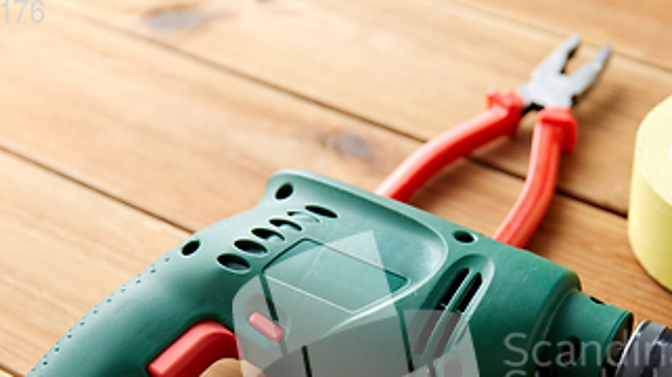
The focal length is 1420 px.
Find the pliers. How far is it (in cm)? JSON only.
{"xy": [505, 124], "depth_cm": 70.6}
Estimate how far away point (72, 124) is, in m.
0.737
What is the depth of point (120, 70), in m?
0.768
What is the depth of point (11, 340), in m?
0.634
